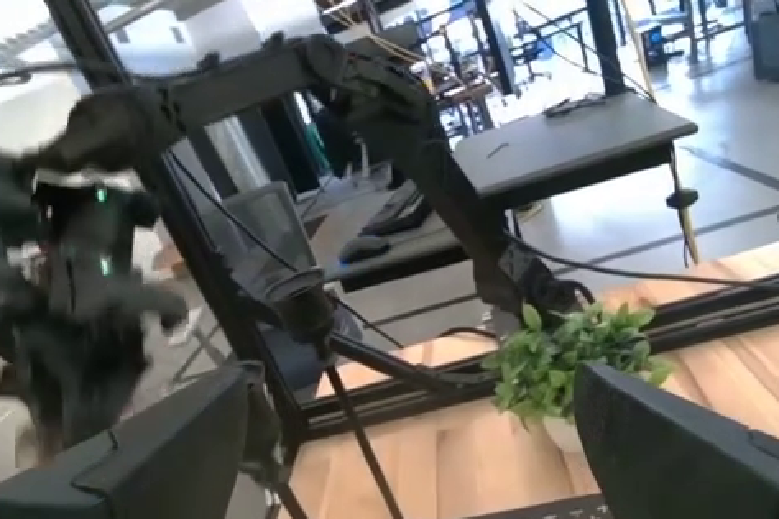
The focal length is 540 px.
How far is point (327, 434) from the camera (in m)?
0.731
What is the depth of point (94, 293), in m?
0.324
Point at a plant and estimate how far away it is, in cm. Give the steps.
Pixel: (597, 337)
Edge pixels: (500, 376), (643, 334)
Apparent size = √((643 - 500)² + (376 - 334)²) = 149 px
True size ≈ 13.7 cm
Depth = focal length × true size / apparent size = 540 × 13.7 / 149 = 49.7 cm
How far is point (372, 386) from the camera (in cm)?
75.8
